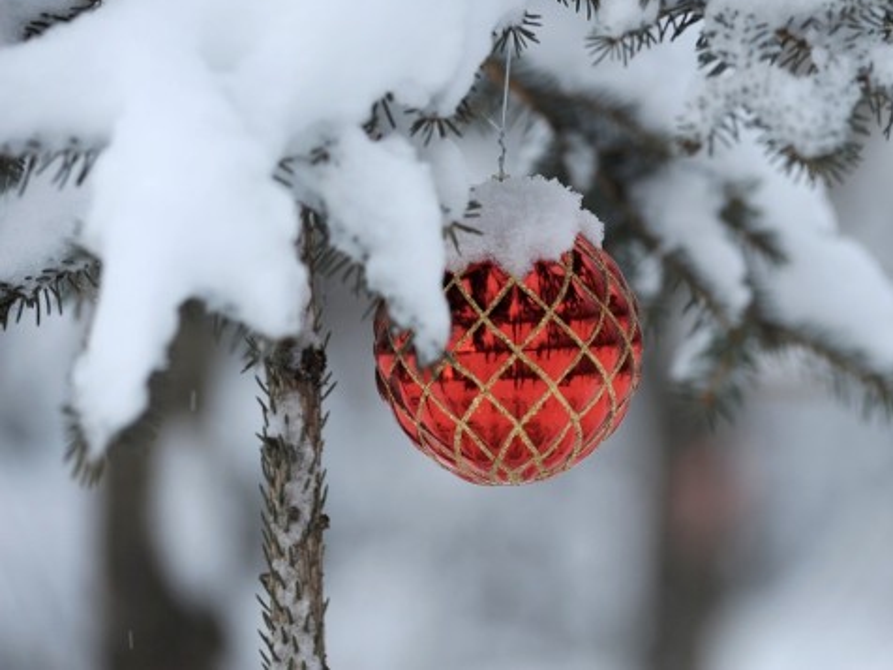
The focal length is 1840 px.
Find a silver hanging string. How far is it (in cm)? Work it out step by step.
Pixel: (503, 113)
Edge pixels: (499, 181), (509, 40)
Apparent size = √((509 - 499)² + (181 - 40)²) = 141 px
Physical size ≈ 4.0 cm
Depth = focal length · physical size / apparent size = 1840 · 4.0 / 141 = 52.2 cm
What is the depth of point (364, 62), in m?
0.42
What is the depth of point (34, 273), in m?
0.47
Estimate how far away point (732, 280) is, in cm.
65.0
